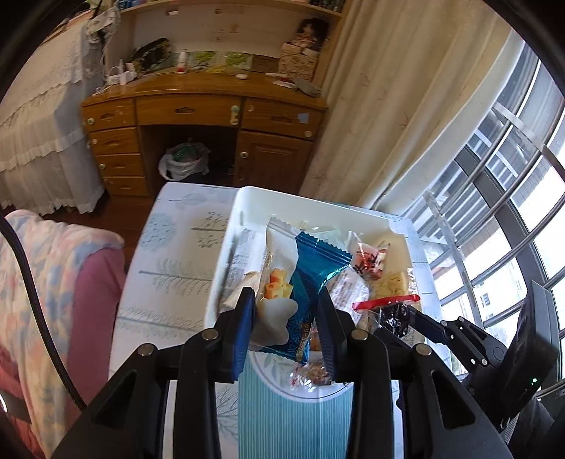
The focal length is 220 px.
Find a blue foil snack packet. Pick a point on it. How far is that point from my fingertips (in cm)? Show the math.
Where the fingertips would meet: pixel (280, 296), depth ≈ 13.1 cm
Blue foil snack packet: pixel (301, 262), depth ≈ 11.3 cm
Ahead = object depth - fingertip depth = 11.3 - 13.1 = -1.8 cm
Right of the fingertips ≈ 1.1 cm
Down from the fingertips ≈ -2.3 cm
Straight-line distance = sqrt(ahead^2 + right^2 + down^2) = sqrt((-1.8)^2 + 1.1^2 + (-2.3)^2) = 3.1 cm
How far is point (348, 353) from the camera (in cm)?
7.1
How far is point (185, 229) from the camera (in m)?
0.377
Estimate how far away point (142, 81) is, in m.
0.692
